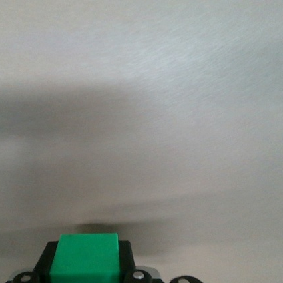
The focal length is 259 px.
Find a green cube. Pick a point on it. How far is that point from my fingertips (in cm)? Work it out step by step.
Where the fingertips would meet: at (88, 254), depth ≈ 16.4 cm
Green cube: at (84, 273), depth ≈ 12.3 cm
Forward = object depth − fingertip depth = 12.3 − 16.4 = -4.1 cm
Right of the fingertips ≈ 0.1 cm
Down from the fingertips ≈ -0.6 cm
Straight-line distance = √(forward² + right² + down²) = √((-4.1)² + 0.1² + (-0.6)²) = 4.1 cm
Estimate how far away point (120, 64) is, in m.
0.15
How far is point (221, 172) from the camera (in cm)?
16.4
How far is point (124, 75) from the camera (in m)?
0.15
